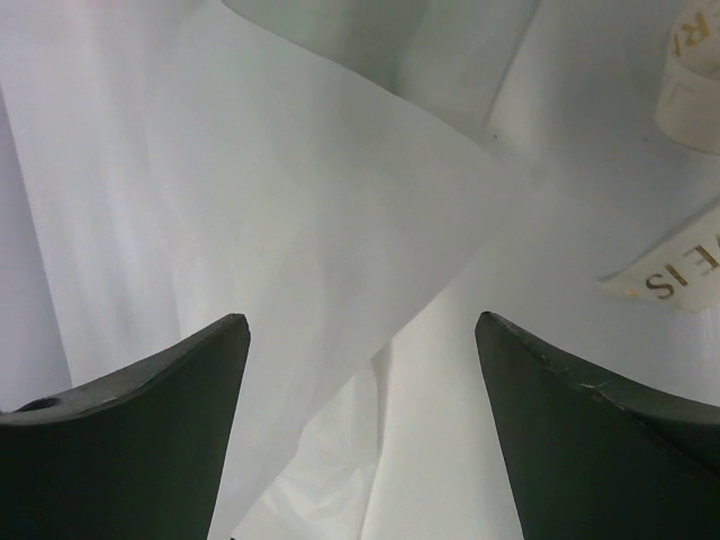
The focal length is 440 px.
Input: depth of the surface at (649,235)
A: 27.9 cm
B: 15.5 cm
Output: B
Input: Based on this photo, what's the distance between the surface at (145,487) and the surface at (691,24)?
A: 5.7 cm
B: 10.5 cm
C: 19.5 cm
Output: C
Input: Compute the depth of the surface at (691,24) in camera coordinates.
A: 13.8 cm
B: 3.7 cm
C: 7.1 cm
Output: A
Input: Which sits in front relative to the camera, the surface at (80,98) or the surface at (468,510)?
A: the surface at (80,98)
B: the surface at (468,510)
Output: B
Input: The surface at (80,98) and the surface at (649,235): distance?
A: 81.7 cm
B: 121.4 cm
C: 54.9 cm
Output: C
